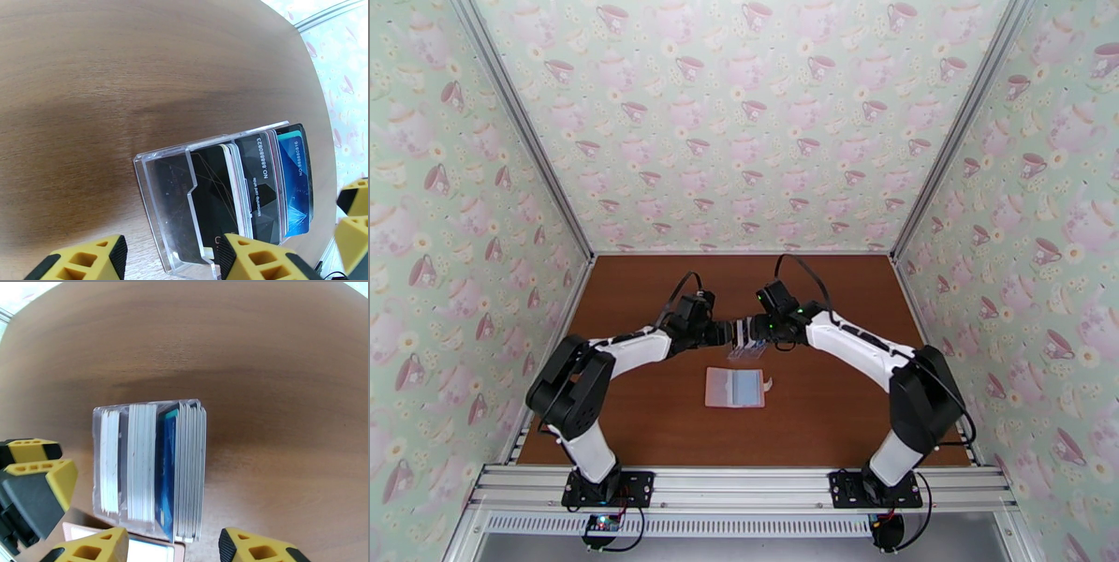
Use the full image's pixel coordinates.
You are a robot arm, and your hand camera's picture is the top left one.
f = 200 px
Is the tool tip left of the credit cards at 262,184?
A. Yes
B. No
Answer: A
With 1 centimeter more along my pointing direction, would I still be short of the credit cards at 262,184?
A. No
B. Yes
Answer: B
